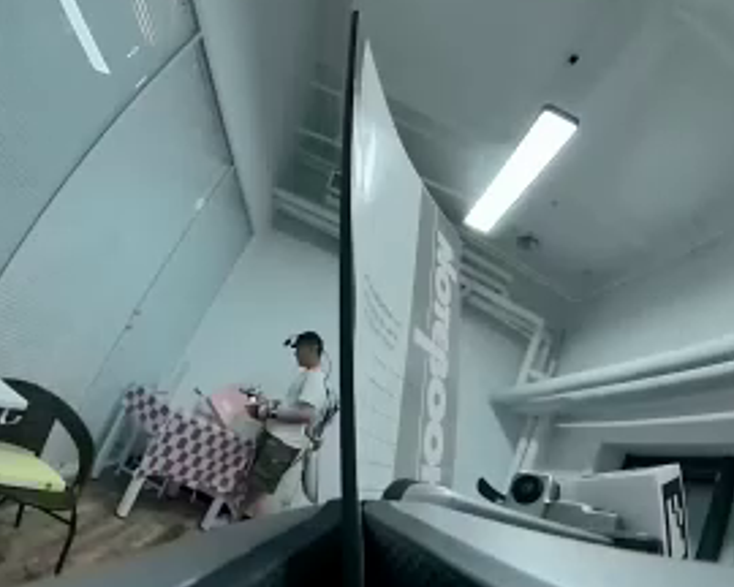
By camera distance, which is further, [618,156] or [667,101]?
[618,156]

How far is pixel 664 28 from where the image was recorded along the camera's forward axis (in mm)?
1604

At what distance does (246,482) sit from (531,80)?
3.28 meters

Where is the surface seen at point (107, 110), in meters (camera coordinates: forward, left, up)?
(1.374, 1.022, 0.732)

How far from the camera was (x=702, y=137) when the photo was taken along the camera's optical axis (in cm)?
195.9

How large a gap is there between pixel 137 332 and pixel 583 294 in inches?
149.78

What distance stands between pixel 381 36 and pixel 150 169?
5.603 feet

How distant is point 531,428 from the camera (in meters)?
3.48

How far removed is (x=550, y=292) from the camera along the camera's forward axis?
3.83m

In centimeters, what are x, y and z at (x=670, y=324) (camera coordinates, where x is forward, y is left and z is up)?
(252.5, -211.8, -21.9)

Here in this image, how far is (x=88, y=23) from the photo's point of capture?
107.6 cm

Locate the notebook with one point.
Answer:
(395, 305)

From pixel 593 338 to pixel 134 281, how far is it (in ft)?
11.47

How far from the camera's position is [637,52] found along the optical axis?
179.5 centimetres

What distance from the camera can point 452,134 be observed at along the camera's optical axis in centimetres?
296.8

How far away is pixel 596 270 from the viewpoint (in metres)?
3.40

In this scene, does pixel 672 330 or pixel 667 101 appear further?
pixel 672 330

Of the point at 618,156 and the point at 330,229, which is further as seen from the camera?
the point at 330,229
